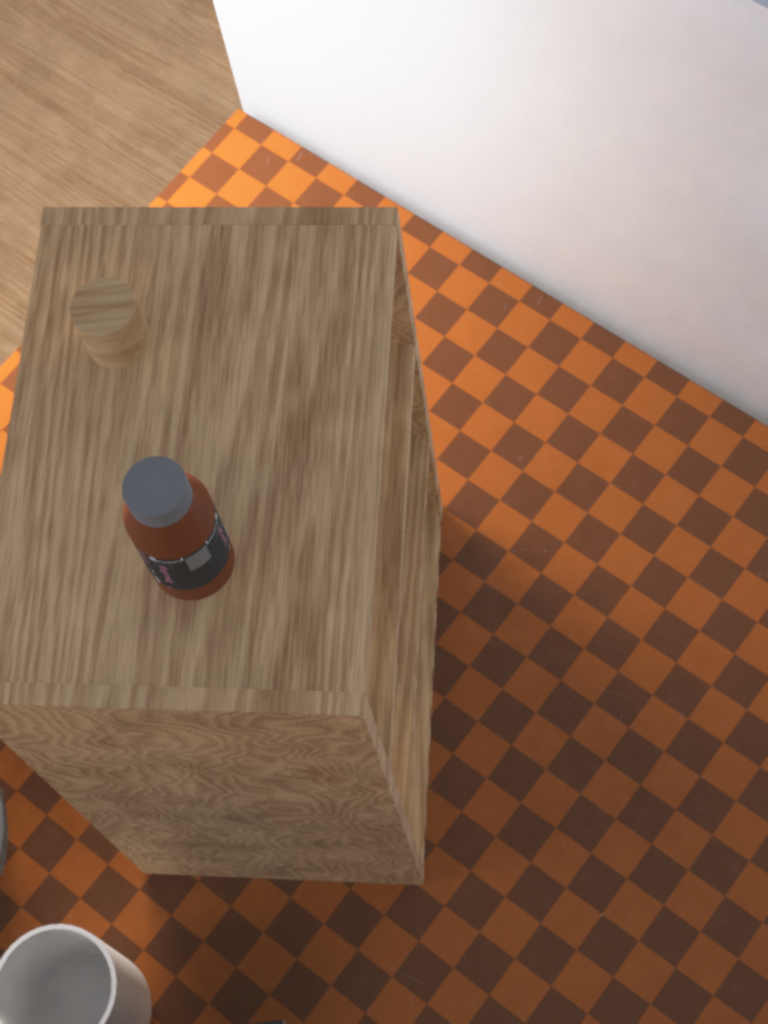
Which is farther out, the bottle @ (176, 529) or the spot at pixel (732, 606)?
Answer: the spot at pixel (732, 606)
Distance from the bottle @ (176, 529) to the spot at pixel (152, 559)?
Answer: 2.9 centimetres
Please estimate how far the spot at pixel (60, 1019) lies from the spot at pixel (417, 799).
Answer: 28.7 centimetres
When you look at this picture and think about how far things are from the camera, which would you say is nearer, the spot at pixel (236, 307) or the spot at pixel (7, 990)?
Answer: the spot at pixel (236, 307)
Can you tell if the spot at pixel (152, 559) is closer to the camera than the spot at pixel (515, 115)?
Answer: yes
